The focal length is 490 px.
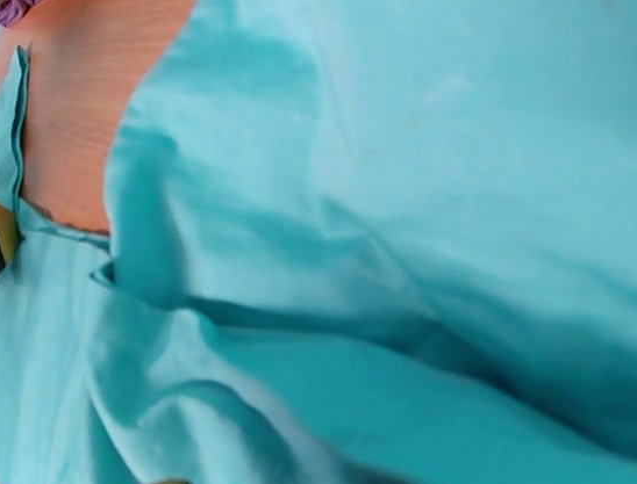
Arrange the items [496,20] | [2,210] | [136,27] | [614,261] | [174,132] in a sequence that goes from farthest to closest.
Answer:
[2,210] → [136,27] → [174,132] → [496,20] → [614,261]

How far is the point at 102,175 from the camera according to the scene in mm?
194

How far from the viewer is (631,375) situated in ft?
0.243

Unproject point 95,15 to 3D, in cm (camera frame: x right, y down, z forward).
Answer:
(-12.8, -13.1, 23.6)

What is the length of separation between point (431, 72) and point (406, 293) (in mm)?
52

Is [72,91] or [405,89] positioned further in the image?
[72,91]

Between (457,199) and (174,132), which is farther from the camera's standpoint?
(174,132)

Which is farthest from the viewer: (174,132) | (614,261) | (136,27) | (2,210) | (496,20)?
(2,210)

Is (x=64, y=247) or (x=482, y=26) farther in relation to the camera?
(x=64, y=247)

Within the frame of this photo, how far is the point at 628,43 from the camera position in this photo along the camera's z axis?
0.264 ft

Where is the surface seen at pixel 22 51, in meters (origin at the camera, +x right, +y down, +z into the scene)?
(-0.242, -0.158, 0.319)

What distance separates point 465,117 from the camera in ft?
0.333

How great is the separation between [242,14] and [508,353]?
136mm

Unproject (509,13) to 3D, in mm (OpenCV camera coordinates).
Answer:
(44, -54, 98)

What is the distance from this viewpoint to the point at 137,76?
19.1cm

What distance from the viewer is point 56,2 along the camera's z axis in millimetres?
295

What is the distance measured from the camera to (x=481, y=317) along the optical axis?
0.095 m

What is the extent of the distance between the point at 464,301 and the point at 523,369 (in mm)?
19

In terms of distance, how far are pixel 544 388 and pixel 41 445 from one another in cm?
23.8

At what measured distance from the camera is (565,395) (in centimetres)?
8.3

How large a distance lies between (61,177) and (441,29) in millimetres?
198

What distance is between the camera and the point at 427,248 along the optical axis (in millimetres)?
103

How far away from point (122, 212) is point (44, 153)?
0.416 ft
